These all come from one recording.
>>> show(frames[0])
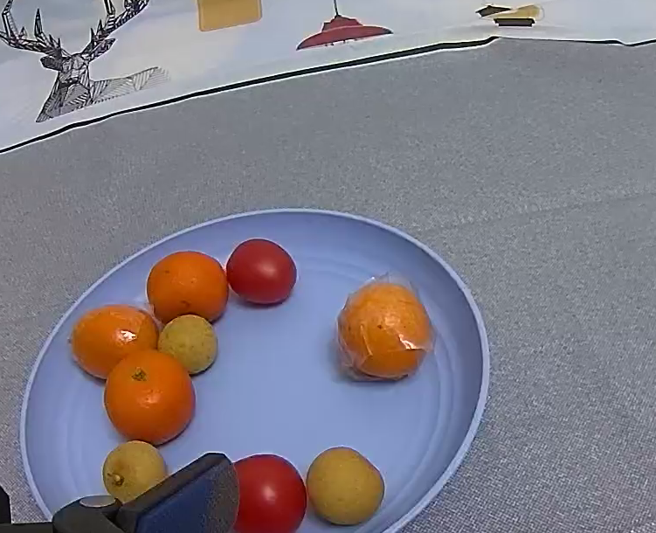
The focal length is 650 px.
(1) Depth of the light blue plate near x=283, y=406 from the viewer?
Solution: Approximately 10.5 inches.
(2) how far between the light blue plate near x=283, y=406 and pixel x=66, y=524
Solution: Approximately 7.3 inches.
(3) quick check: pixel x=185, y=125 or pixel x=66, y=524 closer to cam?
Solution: Pixel x=66, y=524.
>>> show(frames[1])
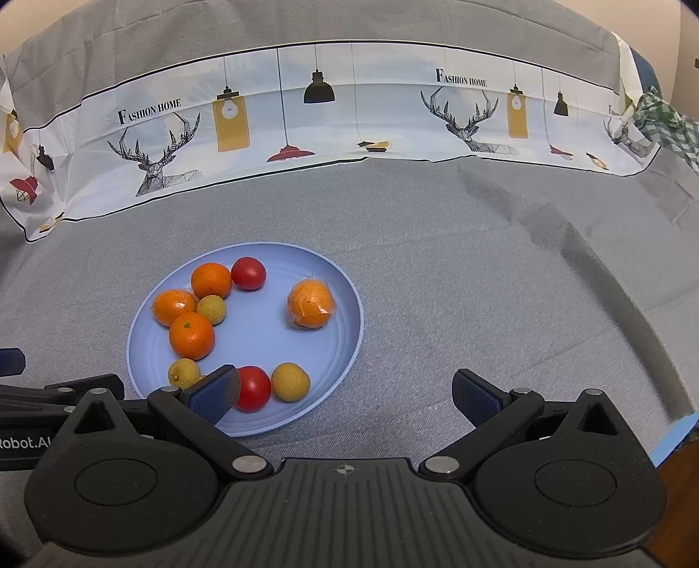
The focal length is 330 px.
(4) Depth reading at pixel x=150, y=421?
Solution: Approximately 3.0 inches.
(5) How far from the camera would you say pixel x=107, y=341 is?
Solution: Approximately 10.0 inches.
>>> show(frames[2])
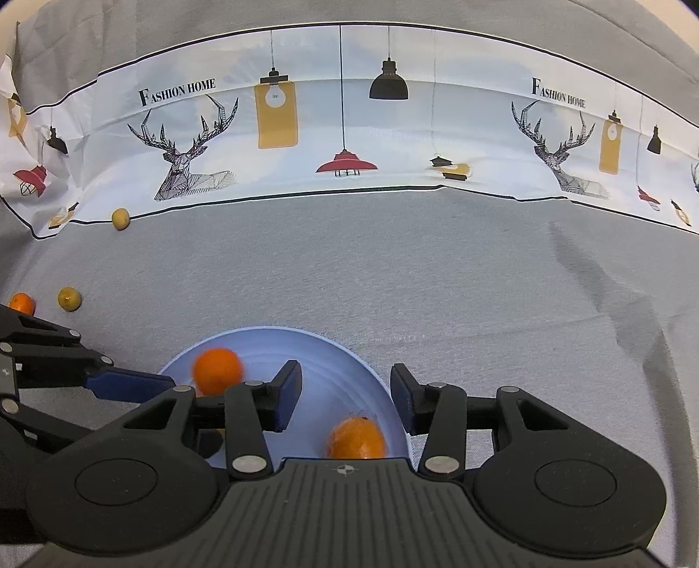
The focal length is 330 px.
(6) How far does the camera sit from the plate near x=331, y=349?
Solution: Approximately 9.2 inches.
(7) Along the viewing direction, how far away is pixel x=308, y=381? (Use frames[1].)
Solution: Approximately 8.5 inches.
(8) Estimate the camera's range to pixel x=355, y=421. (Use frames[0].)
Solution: Approximately 10.0 inches.
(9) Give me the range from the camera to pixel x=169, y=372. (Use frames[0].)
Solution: Approximately 9.9 inches.
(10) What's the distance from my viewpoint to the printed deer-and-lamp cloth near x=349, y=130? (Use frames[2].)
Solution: Approximately 17.6 inches.
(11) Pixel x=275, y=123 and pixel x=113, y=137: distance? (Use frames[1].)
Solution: Approximately 12.8 inches.
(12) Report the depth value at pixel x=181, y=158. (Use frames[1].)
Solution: Approximately 20.1 inches.
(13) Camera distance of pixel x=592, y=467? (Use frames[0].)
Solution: Approximately 8.7 inches.
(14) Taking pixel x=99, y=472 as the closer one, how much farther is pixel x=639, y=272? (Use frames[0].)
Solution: Approximately 1.7 inches.
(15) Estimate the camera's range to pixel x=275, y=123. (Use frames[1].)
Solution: Approximately 21.1 inches.
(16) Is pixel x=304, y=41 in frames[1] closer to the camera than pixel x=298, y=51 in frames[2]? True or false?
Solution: False.
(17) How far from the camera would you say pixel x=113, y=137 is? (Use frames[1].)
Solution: Approximately 17.7 inches.
